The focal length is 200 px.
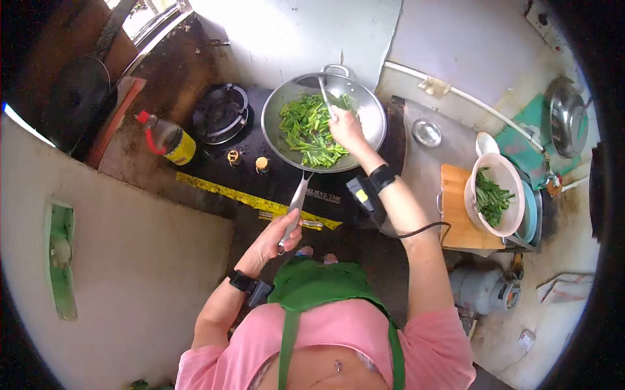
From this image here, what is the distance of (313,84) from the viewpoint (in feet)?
1.917

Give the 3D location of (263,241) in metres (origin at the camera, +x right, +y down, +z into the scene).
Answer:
(-0.075, 0.100, 0.404)

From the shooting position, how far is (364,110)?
553 mm

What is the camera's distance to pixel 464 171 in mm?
541

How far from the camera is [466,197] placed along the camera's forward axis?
0.462 m

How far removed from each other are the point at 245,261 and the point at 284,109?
45.9 cm

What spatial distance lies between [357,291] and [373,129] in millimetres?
468

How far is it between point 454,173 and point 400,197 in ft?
1.436

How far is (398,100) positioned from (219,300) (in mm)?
852

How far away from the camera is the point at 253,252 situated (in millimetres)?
392

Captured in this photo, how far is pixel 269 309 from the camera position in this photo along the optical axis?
244 mm

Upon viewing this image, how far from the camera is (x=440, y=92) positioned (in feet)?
1.626

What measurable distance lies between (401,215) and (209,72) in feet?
2.782

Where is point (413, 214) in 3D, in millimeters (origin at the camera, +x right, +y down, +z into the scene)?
(199, 37, 309)

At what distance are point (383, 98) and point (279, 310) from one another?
30.61 inches

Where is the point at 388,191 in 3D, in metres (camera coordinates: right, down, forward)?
(0.151, -0.003, 0.318)

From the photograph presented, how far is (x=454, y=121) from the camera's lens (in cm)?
62.0

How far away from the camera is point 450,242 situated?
497 mm
